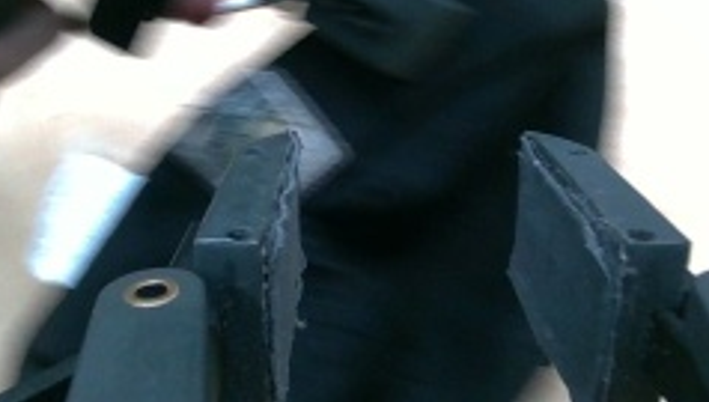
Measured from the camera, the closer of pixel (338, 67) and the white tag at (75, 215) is pixel (338, 67).
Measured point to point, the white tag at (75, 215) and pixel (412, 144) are 0.151 metres apart.
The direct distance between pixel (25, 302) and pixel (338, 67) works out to 0.144 metres.
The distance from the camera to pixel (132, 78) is 0.313 metres.
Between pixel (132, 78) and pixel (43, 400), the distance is 0.271 metres.
